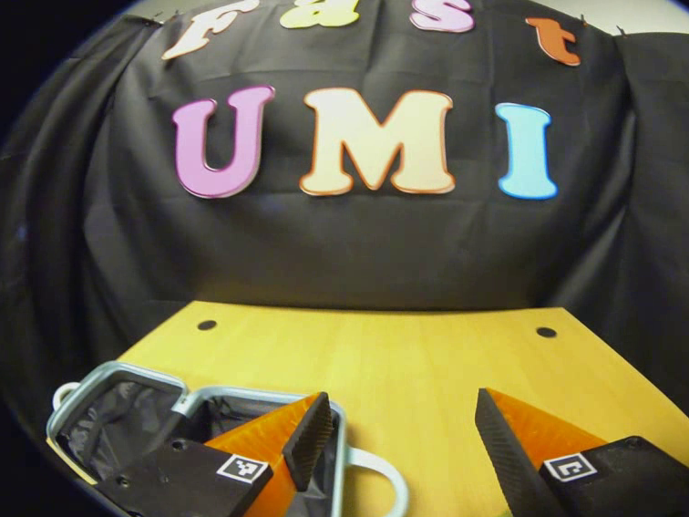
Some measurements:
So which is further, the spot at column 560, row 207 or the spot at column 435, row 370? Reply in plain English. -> Of the spot at column 560, row 207 and the spot at column 435, row 370, the camera is farther from the spot at column 560, row 207.
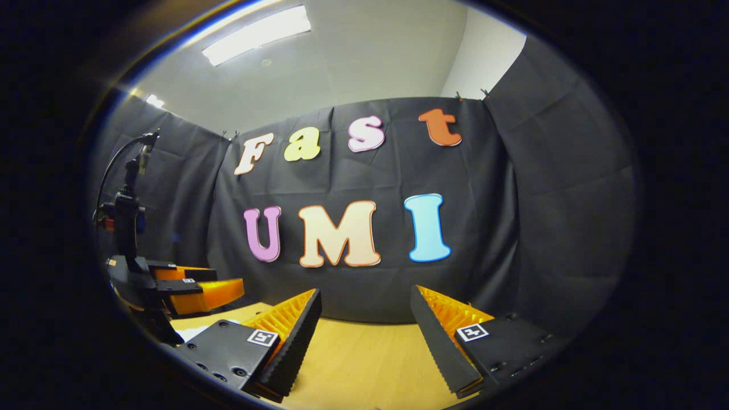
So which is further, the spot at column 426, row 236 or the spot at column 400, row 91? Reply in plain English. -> Of the spot at column 426, row 236 and the spot at column 400, row 91, the camera is farther from the spot at column 400, row 91.
